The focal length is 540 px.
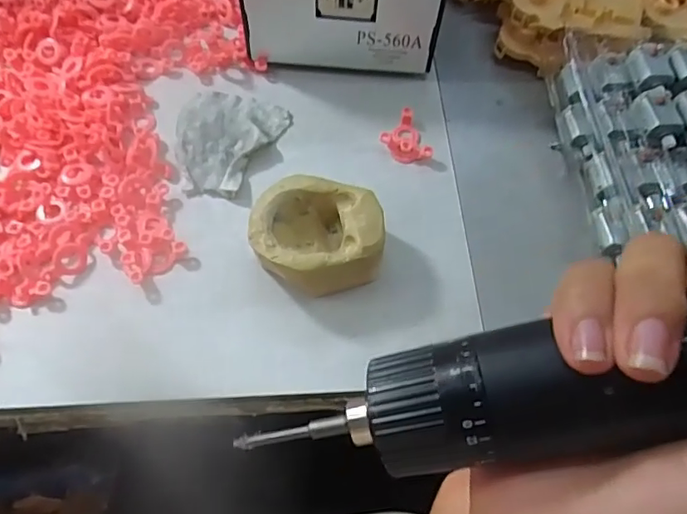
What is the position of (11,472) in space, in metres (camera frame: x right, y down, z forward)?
(-0.483, 0.313, 0.789)

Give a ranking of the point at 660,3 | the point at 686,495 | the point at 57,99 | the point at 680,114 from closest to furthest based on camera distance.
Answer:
the point at 686,495, the point at 680,114, the point at 57,99, the point at 660,3

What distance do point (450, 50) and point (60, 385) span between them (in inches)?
13.02

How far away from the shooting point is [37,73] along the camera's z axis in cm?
35.6

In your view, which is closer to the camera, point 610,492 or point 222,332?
point 610,492

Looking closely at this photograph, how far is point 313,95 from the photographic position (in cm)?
37.0

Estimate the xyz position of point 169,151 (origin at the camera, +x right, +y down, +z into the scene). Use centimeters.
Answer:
(-11.0, -6.7, 34.3)

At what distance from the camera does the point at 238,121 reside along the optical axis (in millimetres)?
354

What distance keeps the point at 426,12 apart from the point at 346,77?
72 millimetres

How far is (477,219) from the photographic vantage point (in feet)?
1.06

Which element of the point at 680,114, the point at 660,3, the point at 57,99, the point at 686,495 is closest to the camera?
the point at 686,495

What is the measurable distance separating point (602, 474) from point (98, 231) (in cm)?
28.1

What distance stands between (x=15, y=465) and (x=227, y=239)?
0.70 meters

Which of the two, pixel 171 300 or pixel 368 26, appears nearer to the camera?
pixel 171 300

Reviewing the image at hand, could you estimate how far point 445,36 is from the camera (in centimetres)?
40.5

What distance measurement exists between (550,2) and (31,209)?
35.2cm

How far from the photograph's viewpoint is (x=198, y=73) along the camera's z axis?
1.222 feet

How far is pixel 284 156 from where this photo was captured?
1.129ft

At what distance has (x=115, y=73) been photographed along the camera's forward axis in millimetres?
360

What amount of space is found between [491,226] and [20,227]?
0.27 metres

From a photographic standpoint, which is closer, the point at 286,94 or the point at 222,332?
the point at 222,332

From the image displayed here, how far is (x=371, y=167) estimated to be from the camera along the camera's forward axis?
13.53 inches

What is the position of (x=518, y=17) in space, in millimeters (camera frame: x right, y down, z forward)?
(119, -162, 367)
